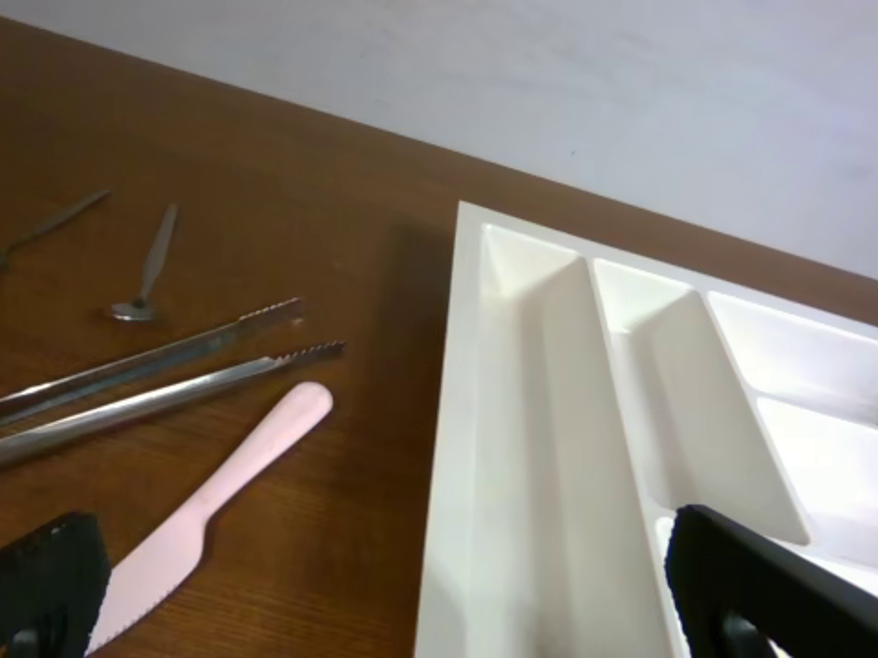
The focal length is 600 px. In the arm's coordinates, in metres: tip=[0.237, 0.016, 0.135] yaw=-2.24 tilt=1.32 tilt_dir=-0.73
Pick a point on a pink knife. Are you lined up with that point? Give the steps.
Pink knife: at (216, 503)
Spot straight below the gripper: below the picture
Gap right in the picture ~ -0.038 m
Gap up in the picture ~ 0.091 m
Picture right, in the arm's axes = (cos(yaw), sin(yaw)) = (cos(-2.24), sin(-2.24)) = (-0.620, -0.784)
Picture up, in the arm's axes = (-sin(yaw), cos(yaw)) = (0.784, -0.620)
Move = gap right * picture right + gap up * picture up = -0.038 * (-0.620, -0.784) + 0.091 * (0.784, -0.620) = (0.095, -0.027) m
Goal = tip + move = (0.237, 0.016) + (0.095, -0.027) = (0.332, -0.011) m
Distance to move = sqrt(0.095**2 + (-0.027)**2) = 0.099 m
Lined up (within 0.02 m)? 0.099 >= 0.02, so no
